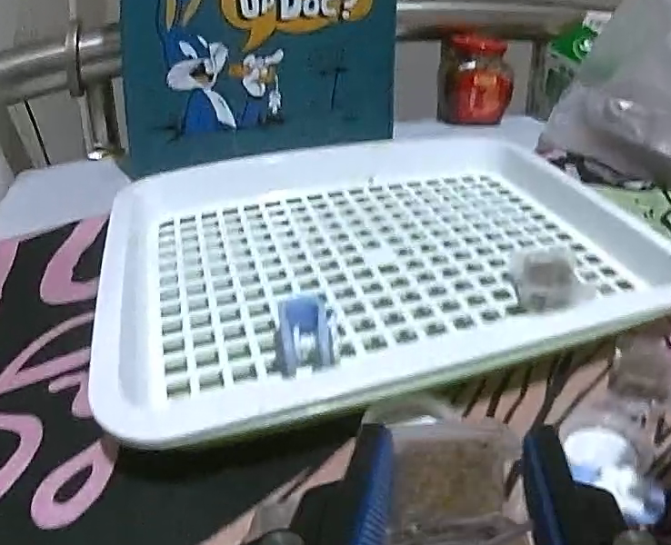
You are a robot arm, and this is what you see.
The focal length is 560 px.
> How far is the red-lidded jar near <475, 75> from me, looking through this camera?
585 mm
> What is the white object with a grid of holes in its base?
a plastic tray
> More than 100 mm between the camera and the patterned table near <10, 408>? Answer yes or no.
Yes
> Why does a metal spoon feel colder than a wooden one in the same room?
Metal conducts heat away from your hand faster than wood does, so it feels colder.
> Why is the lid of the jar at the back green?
The lid of the jar at the back is red, not green.
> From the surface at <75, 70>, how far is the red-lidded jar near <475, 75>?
432 mm
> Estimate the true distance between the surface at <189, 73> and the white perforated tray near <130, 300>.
280 mm
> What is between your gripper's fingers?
a clear container with brownish contents
